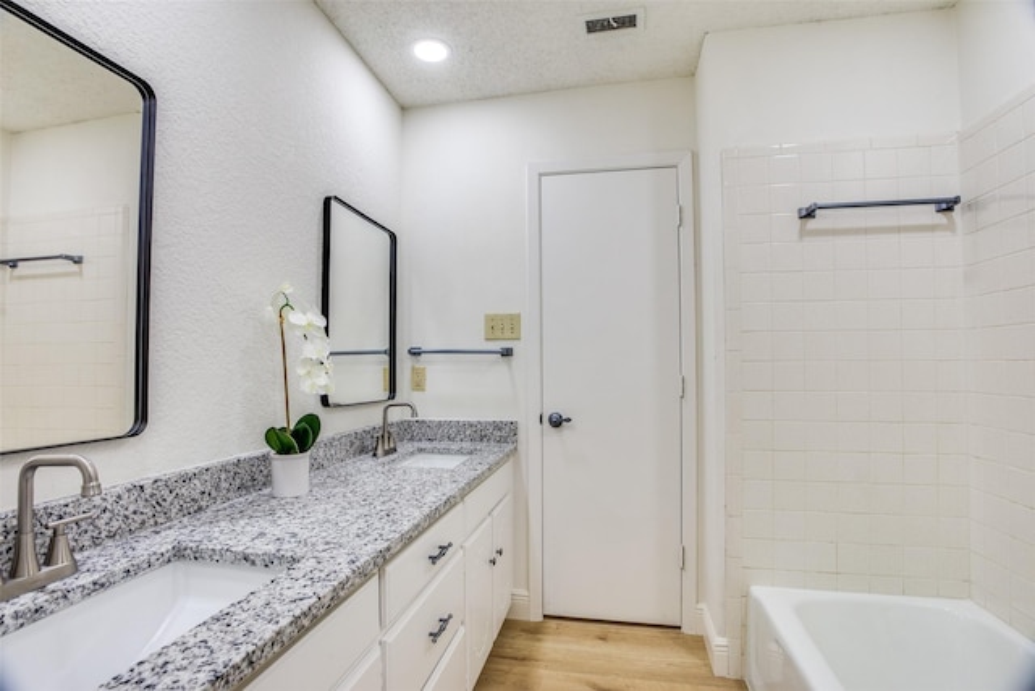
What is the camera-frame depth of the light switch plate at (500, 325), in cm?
236.5
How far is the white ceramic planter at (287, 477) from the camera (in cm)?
137.6
